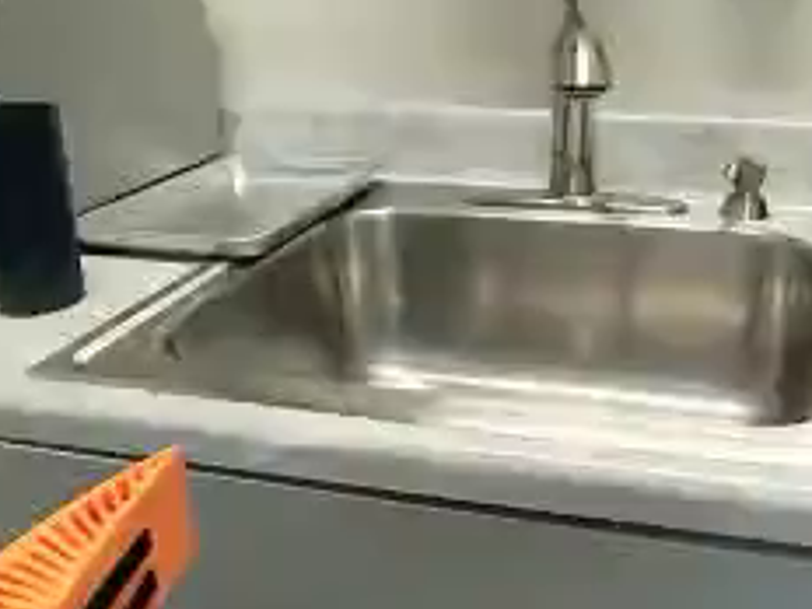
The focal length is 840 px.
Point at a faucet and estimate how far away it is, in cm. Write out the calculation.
Position in the image: (575, 127)
Endpoints: (575, 205), (582, 16)
Size in the image = sqrt((582 - 575)**2 + (205 - 16)**2) = 189 px
Real size ~ 21.1 cm
Depth = focal length * real size / size in the image = 840 * 21.1 / 189 = 93.8 cm
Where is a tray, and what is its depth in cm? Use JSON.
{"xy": [222, 208], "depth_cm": 91.3}
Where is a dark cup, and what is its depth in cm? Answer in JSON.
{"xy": [15, 208], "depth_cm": 65.6}
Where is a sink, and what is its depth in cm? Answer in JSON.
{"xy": [586, 327], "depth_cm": 95.5}
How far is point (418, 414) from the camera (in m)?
0.548
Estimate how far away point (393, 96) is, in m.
1.086
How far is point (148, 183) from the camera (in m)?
0.976
